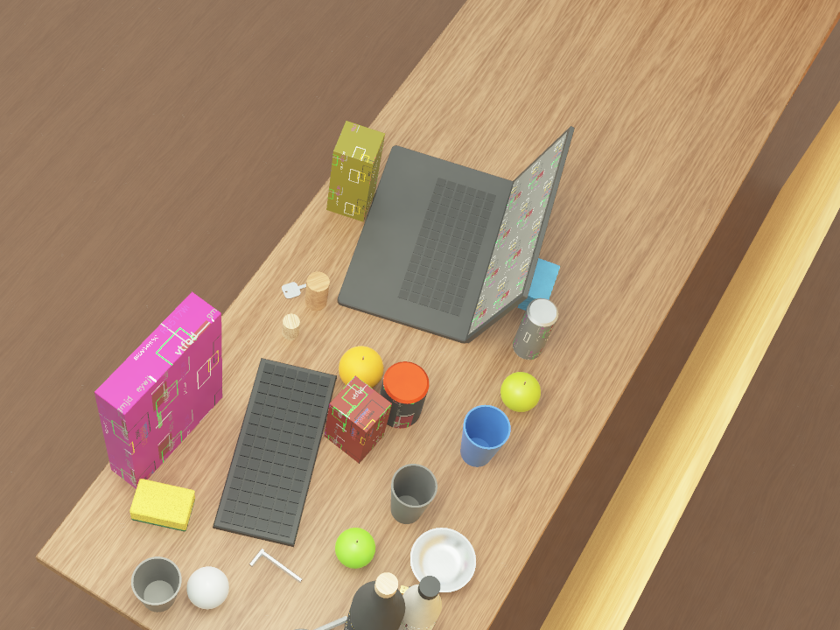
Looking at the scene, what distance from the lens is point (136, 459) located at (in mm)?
2006

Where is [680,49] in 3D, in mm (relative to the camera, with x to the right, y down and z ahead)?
(519, -530, 2665)

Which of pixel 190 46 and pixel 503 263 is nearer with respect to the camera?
pixel 503 263

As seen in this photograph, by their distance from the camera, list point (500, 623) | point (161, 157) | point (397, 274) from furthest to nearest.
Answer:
point (161, 157)
point (500, 623)
point (397, 274)

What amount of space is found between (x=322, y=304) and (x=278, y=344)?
0.102 m

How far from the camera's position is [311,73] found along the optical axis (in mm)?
3461

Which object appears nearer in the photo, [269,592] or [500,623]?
[269,592]

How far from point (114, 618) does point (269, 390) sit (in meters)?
0.845

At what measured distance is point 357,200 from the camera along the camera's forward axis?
2.331 m

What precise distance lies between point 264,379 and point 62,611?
0.884m

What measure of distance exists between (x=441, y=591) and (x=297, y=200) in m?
1.443

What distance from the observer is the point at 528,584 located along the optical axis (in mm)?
2898

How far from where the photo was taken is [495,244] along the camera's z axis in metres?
2.372

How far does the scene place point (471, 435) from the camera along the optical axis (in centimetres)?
220.1

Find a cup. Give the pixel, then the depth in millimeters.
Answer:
(483, 433), 2198 millimeters

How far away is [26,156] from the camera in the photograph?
3240 millimetres

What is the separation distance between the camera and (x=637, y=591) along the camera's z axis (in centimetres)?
164.7

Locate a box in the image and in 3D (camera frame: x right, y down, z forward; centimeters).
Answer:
[542,282], at (21.1, -5.7, 231.4)

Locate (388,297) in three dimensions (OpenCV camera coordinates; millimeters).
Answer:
(-55, -31, 2307)
